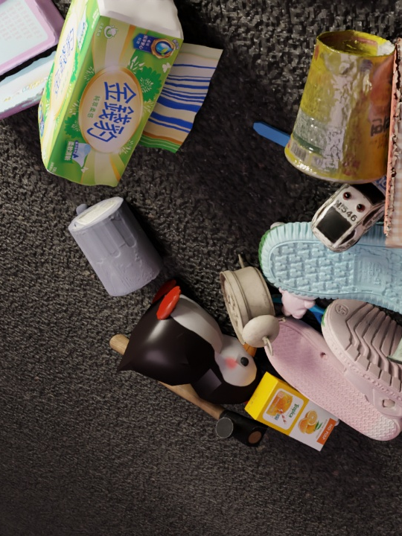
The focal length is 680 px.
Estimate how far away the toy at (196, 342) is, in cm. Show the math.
Edge pixels: (125, 337), (257, 382)
True size ~ 19.1 cm
Apparent size = sqrt((257 - 125)**2 + (382 - 337)**2) = 139 px
Depth = focal length * true size / apparent size = 680 * 19.1 / 139 = 93.4 cm
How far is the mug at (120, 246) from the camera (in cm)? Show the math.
Edge pixels: (81, 204), (136, 291)
True size ~ 13.6 cm
Apparent size = sqrt((136 - 81)**2 + (291 - 204)**2) = 103 px
Depth = focal length * true size / apparent size = 680 * 13.6 / 103 = 89.8 cm
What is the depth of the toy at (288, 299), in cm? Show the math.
Edge pixels: (283, 222), (300, 318)
True size ~ 11.4 cm
Apparent size = sqrt((300 - 283)**2 + (318 - 222)**2) = 97 px
Depth = focal length * true size / apparent size = 680 * 11.4 / 97 = 79.9 cm
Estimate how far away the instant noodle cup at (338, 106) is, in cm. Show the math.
Edge pixels: (343, 29), (343, 183)
True size ~ 13.4 cm
Apparent size = 183 - 29 = 154 px
Depth = focal length * true size / apparent size = 680 * 13.4 / 154 = 59.2 cm
